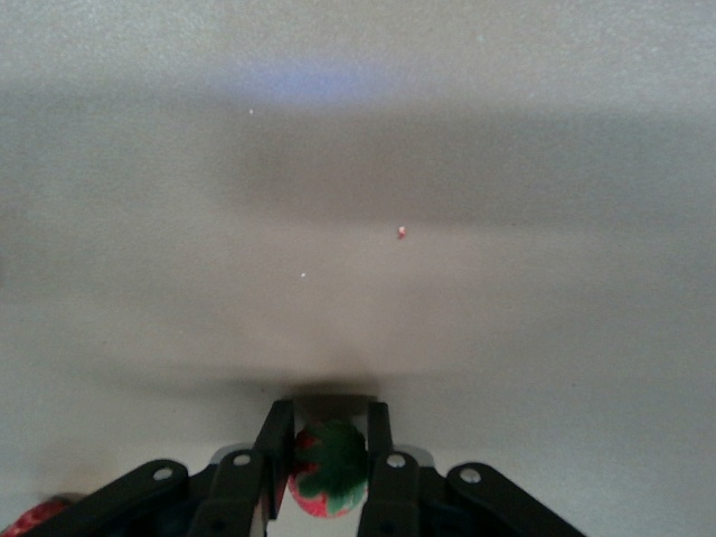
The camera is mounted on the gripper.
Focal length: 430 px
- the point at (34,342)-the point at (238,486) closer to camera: The point at (238,486).
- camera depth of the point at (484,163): 4.9 in.
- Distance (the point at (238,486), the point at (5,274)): 4.1 in.
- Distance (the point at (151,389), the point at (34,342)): 1.7 in.
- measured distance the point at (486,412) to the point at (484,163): 3.7 in.
